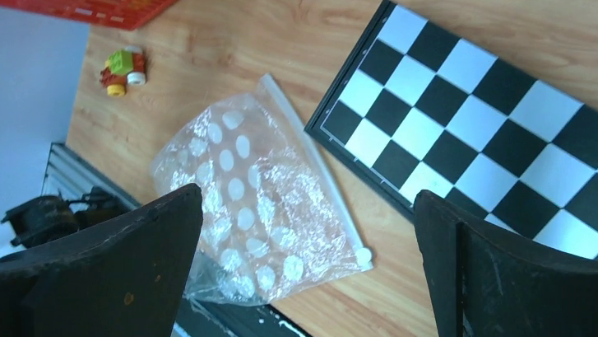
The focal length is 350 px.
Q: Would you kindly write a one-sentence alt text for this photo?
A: A clear bag with pale dots lies next to a black-and-white checkered board, with a small colourful toy nearby.
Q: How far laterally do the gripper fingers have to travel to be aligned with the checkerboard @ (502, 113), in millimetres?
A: Right 154 mm
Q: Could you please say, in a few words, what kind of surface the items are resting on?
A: A light wooden surface
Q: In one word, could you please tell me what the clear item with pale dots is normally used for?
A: Carrying
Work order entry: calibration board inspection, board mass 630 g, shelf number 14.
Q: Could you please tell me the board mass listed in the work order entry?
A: 630 g
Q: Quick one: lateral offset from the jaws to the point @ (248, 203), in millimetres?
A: Left 88 mm
